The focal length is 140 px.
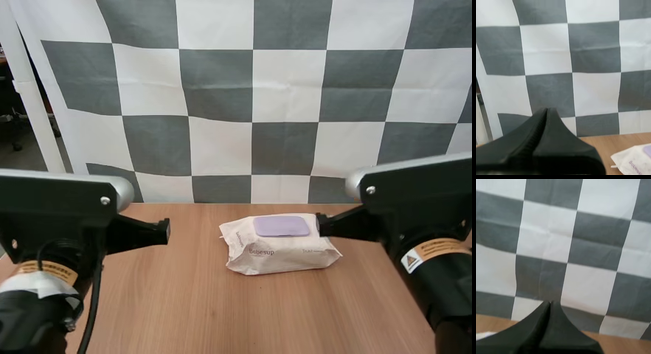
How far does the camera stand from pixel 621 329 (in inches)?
19.07

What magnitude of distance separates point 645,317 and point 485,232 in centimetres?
57.6

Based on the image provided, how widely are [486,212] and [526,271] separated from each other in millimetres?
202

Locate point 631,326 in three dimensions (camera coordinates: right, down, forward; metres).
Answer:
(0.236, 0.208, 0.476)

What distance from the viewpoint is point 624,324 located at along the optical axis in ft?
1.557

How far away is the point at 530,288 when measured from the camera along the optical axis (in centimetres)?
46.5

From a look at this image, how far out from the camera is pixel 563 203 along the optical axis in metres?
0.401

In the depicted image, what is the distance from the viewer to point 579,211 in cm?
40.2

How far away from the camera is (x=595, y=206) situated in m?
0.395

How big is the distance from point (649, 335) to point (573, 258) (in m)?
0.388

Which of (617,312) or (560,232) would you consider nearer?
(560,232)

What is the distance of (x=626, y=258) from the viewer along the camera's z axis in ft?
1.383

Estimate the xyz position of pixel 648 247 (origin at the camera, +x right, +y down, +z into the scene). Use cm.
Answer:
(25.1, -5.7, 40.9)

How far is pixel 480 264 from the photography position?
1.493 feet

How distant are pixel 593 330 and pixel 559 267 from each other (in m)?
0.258

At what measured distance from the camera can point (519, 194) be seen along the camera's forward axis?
39.9 centimetres

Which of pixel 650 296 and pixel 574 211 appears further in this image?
pixel 650 296

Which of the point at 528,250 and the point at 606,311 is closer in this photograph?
the point at 528,250

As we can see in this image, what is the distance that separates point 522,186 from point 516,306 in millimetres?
374

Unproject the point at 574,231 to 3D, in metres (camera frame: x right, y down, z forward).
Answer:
(0.032, -0.101, 0.414)

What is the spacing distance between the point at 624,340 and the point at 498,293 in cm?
45.9
